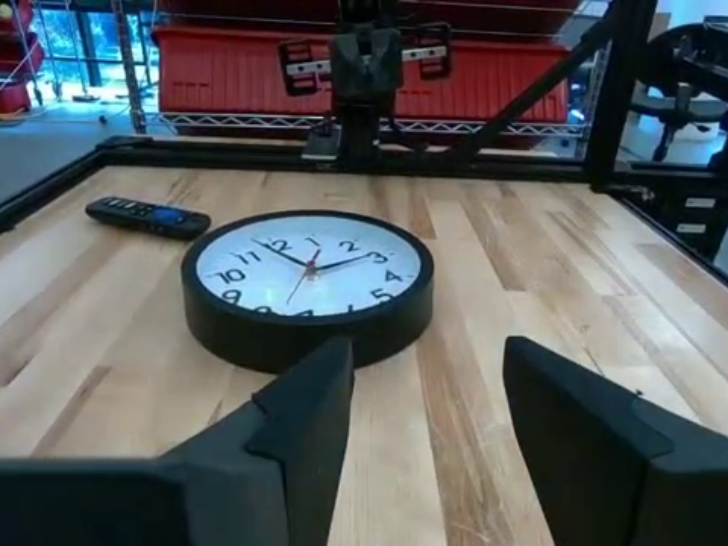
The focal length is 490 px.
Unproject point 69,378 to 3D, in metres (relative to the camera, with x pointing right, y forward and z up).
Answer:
(-0.222, 0.377, -0.079)

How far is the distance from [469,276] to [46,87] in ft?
15.761

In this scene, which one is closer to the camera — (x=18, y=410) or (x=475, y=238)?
(x=18, y=410)

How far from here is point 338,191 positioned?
2.485ft

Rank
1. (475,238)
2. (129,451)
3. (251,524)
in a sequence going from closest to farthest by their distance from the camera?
(251,524)
(129,451)
(475,238)

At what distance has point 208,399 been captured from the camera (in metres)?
0.357

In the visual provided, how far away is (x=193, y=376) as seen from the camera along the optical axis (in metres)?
0.381

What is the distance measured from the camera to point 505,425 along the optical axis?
0.342 meters

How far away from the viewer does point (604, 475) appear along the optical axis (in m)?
0.066

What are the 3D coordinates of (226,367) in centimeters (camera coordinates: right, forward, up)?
(-10.8, 39.2, -7.5)

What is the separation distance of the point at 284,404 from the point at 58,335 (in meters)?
0.432

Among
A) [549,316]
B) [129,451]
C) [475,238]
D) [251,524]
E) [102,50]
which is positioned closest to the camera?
[251,524]

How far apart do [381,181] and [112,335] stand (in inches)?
19.66

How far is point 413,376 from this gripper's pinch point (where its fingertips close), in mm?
290

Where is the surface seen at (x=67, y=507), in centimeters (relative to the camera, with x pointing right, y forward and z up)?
(-2.1, 3.6, -1.7)

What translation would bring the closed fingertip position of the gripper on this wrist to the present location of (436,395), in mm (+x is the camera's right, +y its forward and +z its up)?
(40, 261, -73)

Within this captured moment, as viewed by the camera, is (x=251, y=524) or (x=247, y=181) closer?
(x=251, y=524)

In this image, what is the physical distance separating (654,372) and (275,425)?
1.380ft

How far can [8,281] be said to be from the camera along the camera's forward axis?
0.501 meters

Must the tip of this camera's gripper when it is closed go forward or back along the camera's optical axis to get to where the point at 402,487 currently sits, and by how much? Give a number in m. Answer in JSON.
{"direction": "forward", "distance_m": 0.180}

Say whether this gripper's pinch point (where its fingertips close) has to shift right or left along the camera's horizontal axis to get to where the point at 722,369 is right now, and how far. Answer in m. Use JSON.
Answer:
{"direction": "right", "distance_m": 0.290}

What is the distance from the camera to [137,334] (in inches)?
16.93

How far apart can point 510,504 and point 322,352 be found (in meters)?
0.241

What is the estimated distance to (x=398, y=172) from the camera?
2.739 feet

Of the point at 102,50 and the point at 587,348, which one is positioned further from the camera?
the point at 102,50

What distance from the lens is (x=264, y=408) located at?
0.230ft

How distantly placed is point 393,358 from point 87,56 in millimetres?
4757
